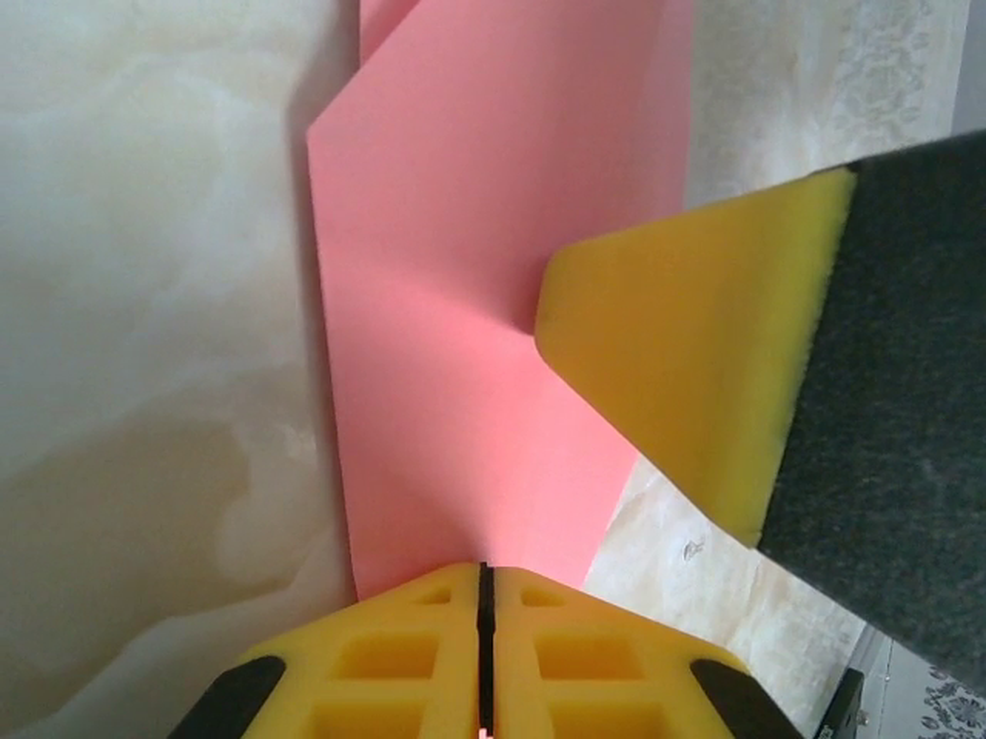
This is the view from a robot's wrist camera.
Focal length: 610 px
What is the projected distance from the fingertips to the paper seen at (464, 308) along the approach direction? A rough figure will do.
2 centimeters along the approach axis.
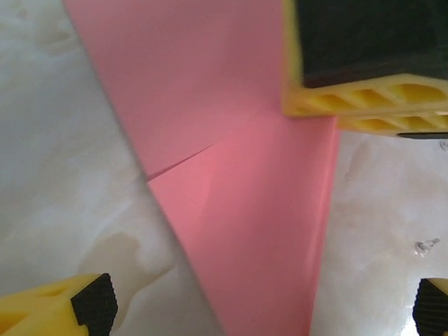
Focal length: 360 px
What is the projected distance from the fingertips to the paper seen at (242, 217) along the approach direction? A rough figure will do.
5 centimeters along the approach axis.
